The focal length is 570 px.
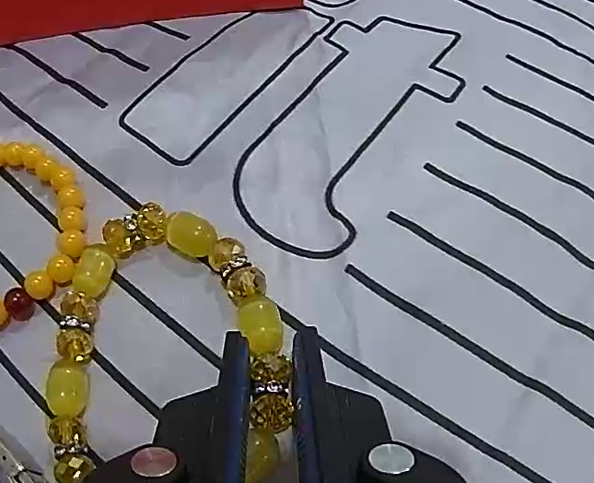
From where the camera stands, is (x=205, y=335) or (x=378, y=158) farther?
(x=378, y=158)

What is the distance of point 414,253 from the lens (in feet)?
0.461

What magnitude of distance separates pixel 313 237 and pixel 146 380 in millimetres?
54

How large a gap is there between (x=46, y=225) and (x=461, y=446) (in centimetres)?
12.3

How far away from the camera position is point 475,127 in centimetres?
15.9

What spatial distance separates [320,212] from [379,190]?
0.056ft

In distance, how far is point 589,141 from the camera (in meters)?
0.153

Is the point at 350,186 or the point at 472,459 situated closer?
the point at 472,459

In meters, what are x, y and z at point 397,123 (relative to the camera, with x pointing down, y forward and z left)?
(-0.034, 0.161, -0.029)

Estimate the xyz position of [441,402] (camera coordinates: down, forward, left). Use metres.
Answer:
(0.036, 0.122, -0.032)

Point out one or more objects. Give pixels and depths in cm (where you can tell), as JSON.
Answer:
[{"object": "striped bedsheet", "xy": [593, 283], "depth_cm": 13.2}, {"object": "chunky yellow glass-bead bracelet", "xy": [169, 329]}]

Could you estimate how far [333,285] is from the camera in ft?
0.453

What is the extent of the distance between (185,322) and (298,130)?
0.064 m

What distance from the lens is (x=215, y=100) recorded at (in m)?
0.169

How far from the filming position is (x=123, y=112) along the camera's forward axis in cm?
16.8

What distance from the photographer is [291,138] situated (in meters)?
0.160

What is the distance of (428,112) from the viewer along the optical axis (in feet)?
0.532

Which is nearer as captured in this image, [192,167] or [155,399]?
[155,399]
